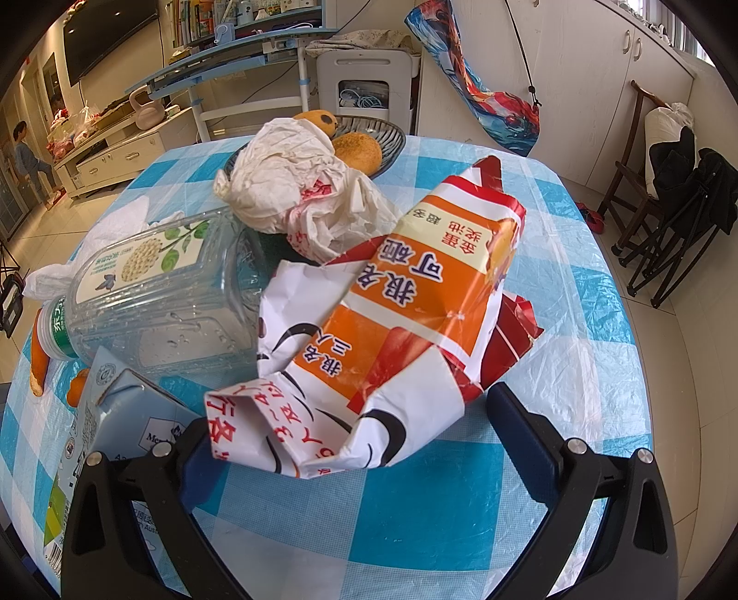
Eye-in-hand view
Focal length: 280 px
The spot at pixel (x=518, y=92) sits deeper in the scene than the spot at pixel (x=473, y=528), by 56.2 centimeters.
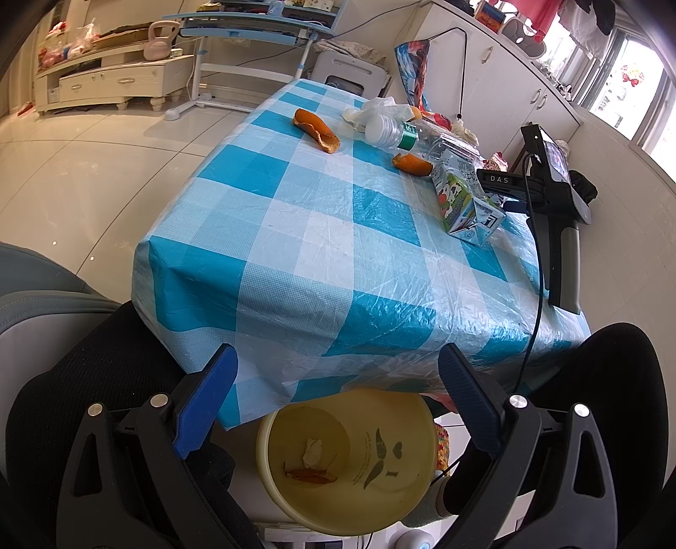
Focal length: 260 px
The spot at pixel (x=297, y=452) sits deeper in the scene than the spot at pixel (x=326, y=360), by 23.0 centimeters.
